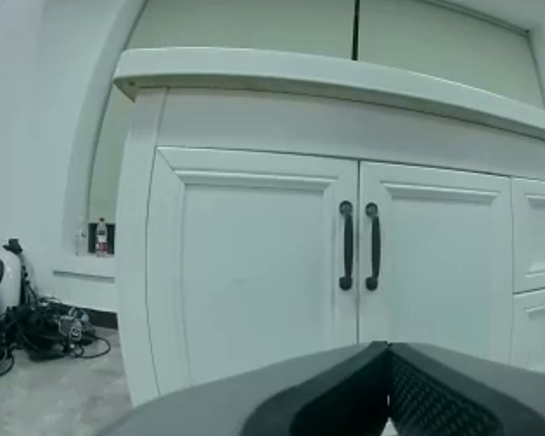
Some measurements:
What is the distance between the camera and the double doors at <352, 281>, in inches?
It's roughly 13.2in from the lens.
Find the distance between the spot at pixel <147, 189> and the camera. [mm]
Somewhere near 370mm.
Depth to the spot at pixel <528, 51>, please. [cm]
The camera is 133.2cm from the spot at pixel <528, 51>.
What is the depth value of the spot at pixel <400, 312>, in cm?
Depth: 33.0cm.
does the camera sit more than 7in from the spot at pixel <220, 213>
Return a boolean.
True
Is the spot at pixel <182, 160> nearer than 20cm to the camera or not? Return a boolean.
False
